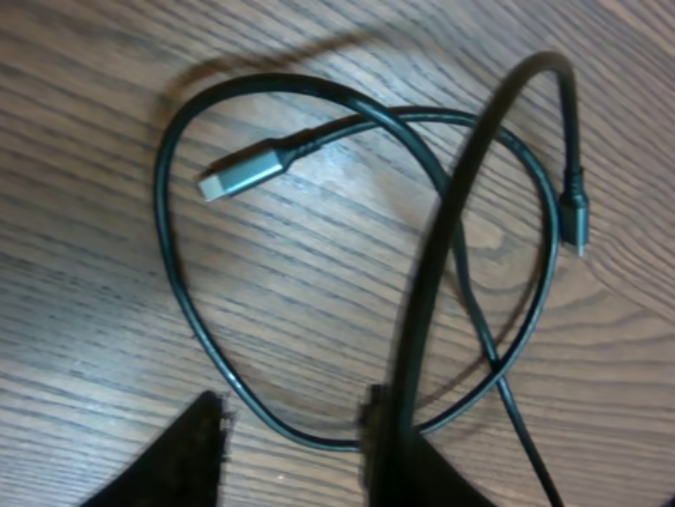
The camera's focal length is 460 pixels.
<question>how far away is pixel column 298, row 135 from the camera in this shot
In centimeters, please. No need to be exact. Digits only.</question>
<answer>16</answer>
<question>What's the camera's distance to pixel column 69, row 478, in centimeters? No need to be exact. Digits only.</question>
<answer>18</answer>
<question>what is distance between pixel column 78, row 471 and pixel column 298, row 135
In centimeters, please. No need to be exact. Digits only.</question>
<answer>16</answer>
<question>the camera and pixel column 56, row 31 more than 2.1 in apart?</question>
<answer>Yes</answer>
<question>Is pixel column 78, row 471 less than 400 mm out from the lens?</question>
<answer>Yes</answer>
